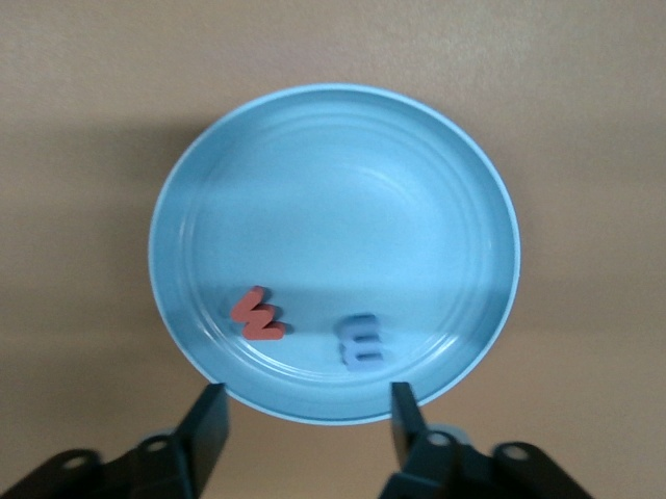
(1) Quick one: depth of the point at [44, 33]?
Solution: The depth is 19.7 cm.
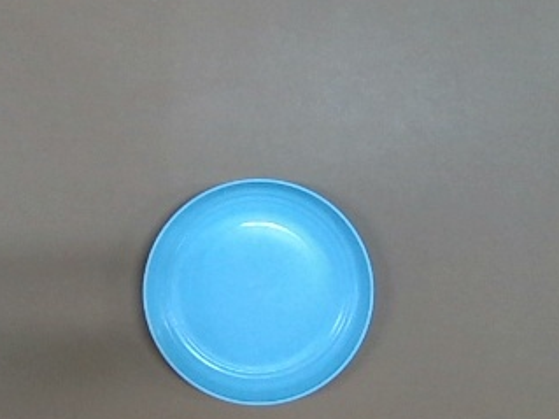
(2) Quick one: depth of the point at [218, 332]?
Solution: The depth is 60.0 cm.
